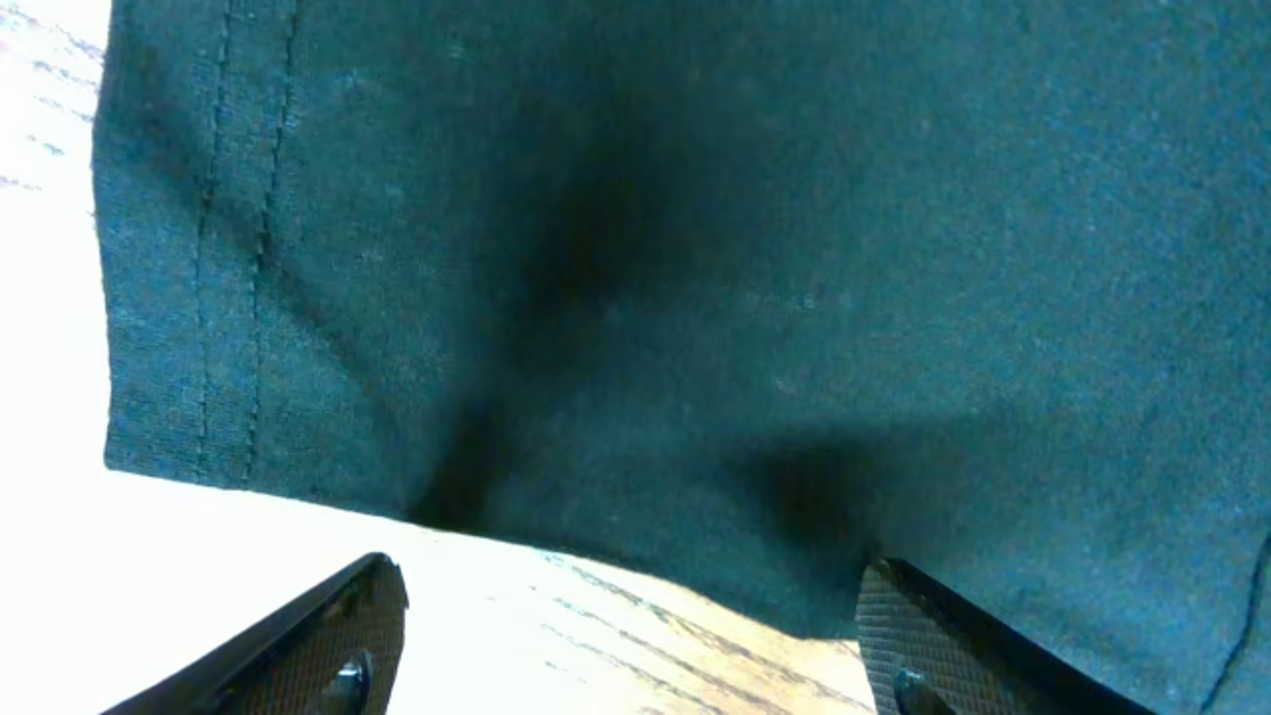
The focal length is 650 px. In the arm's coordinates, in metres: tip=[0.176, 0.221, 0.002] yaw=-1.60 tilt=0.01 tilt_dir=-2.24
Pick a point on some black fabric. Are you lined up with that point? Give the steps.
Black fabric: pixel (721, 294)
Spot straight below the gripper: (627, 550)
Gap right in the image ~ 0.012 m
Gap up in the image ~ 0.042 m
Image right, in the arm's axes = (cos(yaw), sin(yaw)) = (cos(-1.60), sin(-1.60)) = (-0.029, -1.000)
Image up, in the arm's axes = (-sin(yaw), cos(yaw)) = (1.000, -0.029)
Move = gap right * image right + gap up * image up = 0.012 * (-0.029, -1.000) + 0.042 * (1.000, -0.029) = (0.042, -0.013) m
Goal = tip + move = (0.176, 0.221) + (0.042, -0.013) = (0.218, 0.208) m
Length of the move = sqrt(0.042**2 + (-0.013)**2) = 0.044 m
Lined up (within 0.02 m)? 0.044 >= 0.02, so no
